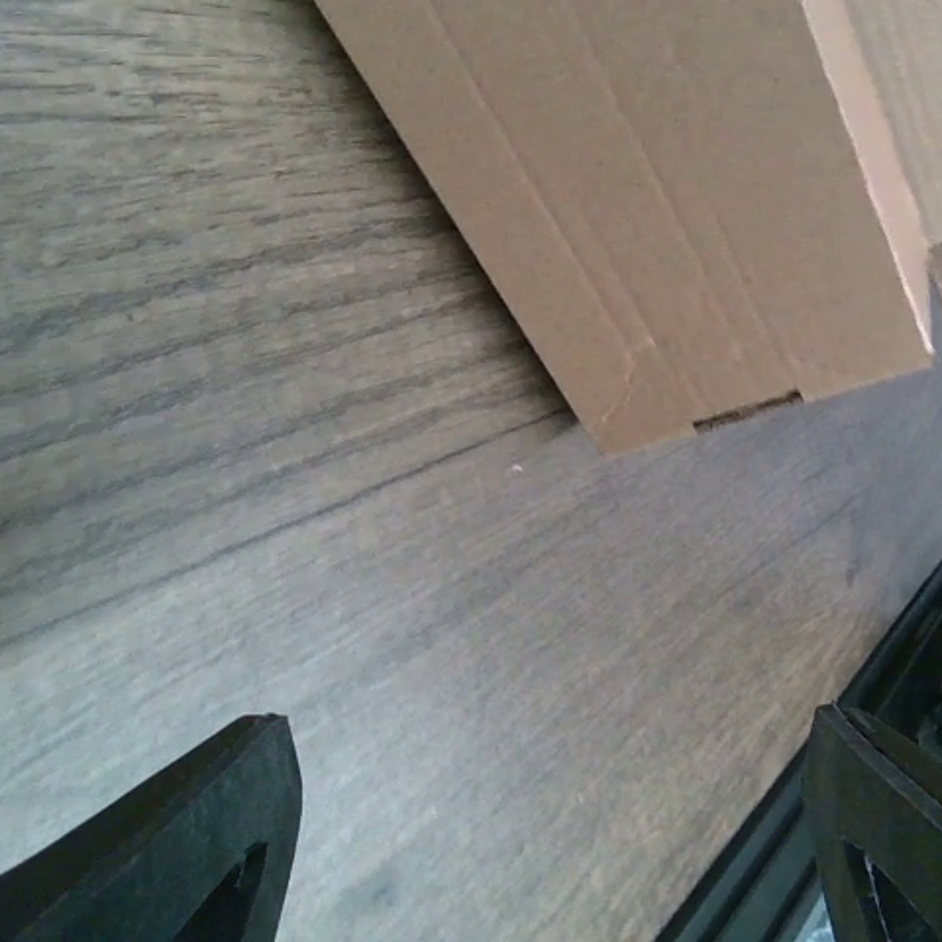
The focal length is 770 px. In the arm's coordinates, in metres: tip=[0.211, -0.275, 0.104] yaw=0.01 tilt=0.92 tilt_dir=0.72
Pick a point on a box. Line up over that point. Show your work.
Box: at (711, 197)
Going straight down, the gripper lands at: (232, 678)
Gap right in the image ≈ 0.068 m
Gap up in the image ≈ 0.103 m
Image right, in the arm's axes = (cos(yaw), sin(yaw)) = (cos(0.01), sin(0.01)) = (1.000, 0.010)
Image up, in the arm's axes = (-sin(yaw), cos(yaw)) = (-0.010, 1.000)
Move = gap right × image right + gap up × image up = 0.068 × (1.000, 0.010) + 0.103 × (-0.010, 1.000) = (0.067, 0.104) m
Goal = tip + move = (0.211, -0.275) + (0.067, 0.104) = (0.278, -0.171) m
Length of the move = √(0.067² + 0.104²) = 0.124 m
Lined up before the move (within 0.02 m)? 0.124 ≥ 0.02, so no
